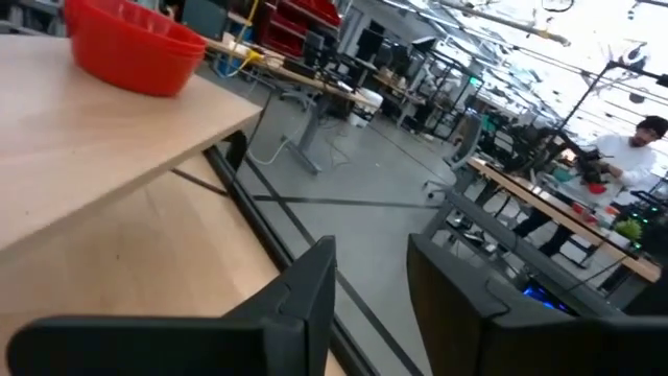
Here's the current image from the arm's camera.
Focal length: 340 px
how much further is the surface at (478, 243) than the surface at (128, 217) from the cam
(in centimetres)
226 cm farther.

